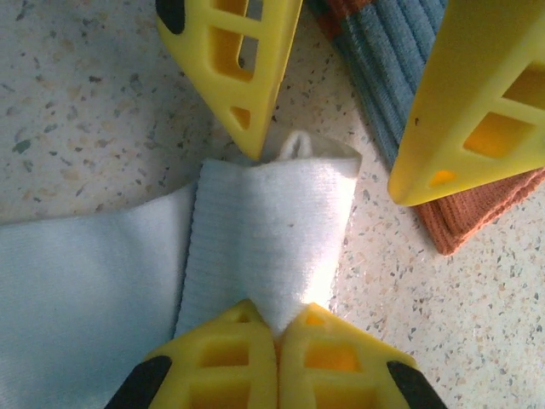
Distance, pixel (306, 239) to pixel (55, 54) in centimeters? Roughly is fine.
About 9 cm
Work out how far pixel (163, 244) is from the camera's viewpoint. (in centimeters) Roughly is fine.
About 10 cm
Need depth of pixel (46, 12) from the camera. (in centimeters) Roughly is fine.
About 10 cm
